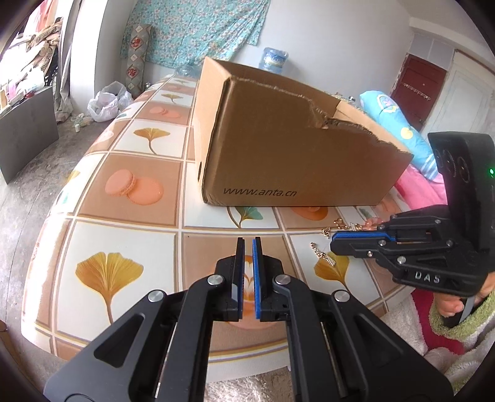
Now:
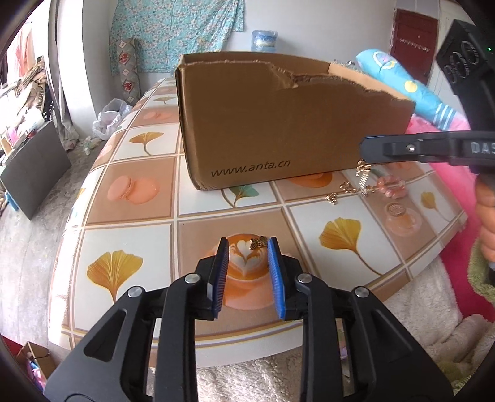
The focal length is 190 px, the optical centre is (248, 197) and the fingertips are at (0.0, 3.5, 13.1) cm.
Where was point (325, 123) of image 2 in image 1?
[337, 163]
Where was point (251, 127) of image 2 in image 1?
[276, 155]
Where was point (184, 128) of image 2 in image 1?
[214, 140]
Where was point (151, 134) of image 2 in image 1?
[157, 130]
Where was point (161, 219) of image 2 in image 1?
[165, 227]
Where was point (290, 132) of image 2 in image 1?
[306, 166]
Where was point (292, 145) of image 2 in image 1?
[304, 178]
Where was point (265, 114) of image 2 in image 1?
[291, 147]
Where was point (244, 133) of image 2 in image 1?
[268, 160]
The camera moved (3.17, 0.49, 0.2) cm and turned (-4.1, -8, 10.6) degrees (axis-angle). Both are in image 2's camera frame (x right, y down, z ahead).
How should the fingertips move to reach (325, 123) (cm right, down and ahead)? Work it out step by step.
Match in image 1: (337, 163)
Lens distortion: significant, but it mostly cancels in the depth
Without the rotation = (337, 163) rotated by (4.1, 8, -10.6) degrees = (364, 125)
Shift in x = 364 - 325 = 39 px
Pixels from centre = 364 - 248 = 116 px
Depth = (focal length * move right - pixels from centre * move ahead) / shift = (190 * 3.17 - 116 * 0.2) / 39 = (602.3 - 23.2) / 39 = 579.1 / 39 = 14.8 cm
Right of the camera: about 6.8 cm
Down from the camera: about -6.5 cm
From the fingertips = (right, down, depth) - fingertips = (6.8, -6.5, 14.8) - (0.0, 3.5, 13.1) = (6.8, -10.0, 1.7) cm
Between the fingers? no
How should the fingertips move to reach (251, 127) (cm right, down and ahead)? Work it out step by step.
Match in image 1: (276, 155)
Lens distortion: small
Without the rotation = (276, 155) rotated by (4.1, 8, -10.6) degrees = (295, 132)
Shift in x = 295 - 251 = 44 px
Pixels from centre = 295 - 248 = 47 px
Depth = (focal length * move right - pixels from centre * move ahead) / shift = (190 * 3.17 - 47 * 0.2) / 44 = (602.3 - 9.4) / 44 = 592.9 / 44 = 13.5 cm
Right of the camera: about 0.2 cm
Down from the camera: about -5.2 cm
From the fingertips = (right, down, depth) - fingertips = (0.2, -5.2, 13.5) - (0.0, 3.5, 13.1) = (0.2, -8.7, 0.4) cm
Between the fingers? no
